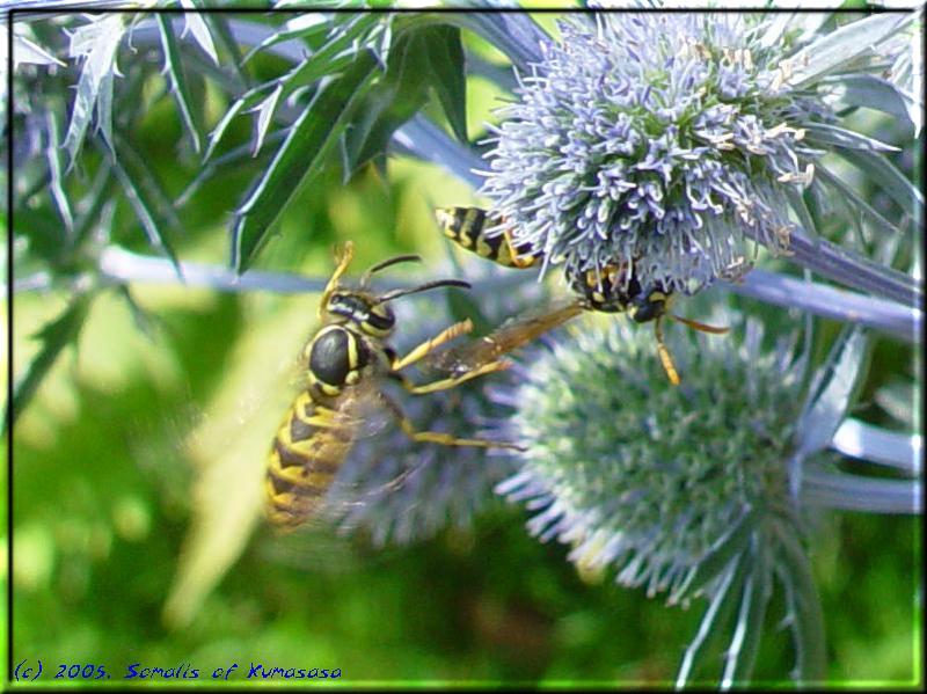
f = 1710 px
Question: will need to grip the thistle-like flower at (674,474), how wide is it
[millimetres] No need to be exact.
Answer: 19 millimeters

Question: Estimate depth: the thistle-like flower at (674,474).
A: 54 millimeters
B: 104 millimeters
C: 28 millimeters
D: 200 millimeters
Answer: B

